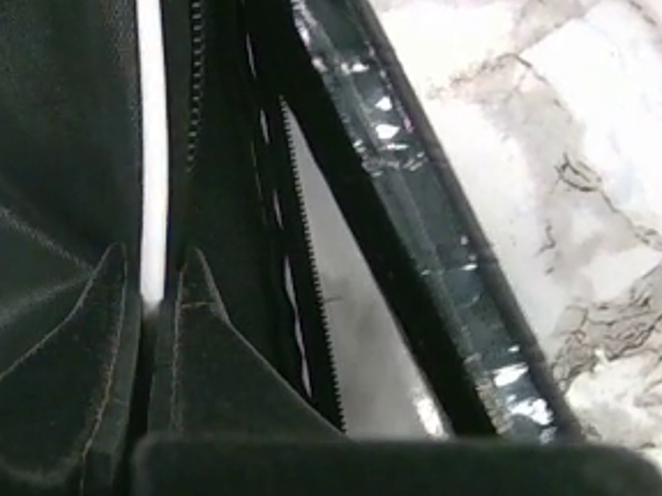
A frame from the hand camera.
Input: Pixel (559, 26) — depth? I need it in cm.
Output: 26.8 cm
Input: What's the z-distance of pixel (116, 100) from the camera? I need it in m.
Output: 0.150 m
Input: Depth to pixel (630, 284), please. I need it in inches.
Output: 10.7 in
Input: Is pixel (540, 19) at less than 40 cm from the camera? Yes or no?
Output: yes
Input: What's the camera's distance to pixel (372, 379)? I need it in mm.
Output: 244 mm
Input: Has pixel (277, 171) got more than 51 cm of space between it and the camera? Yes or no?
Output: no
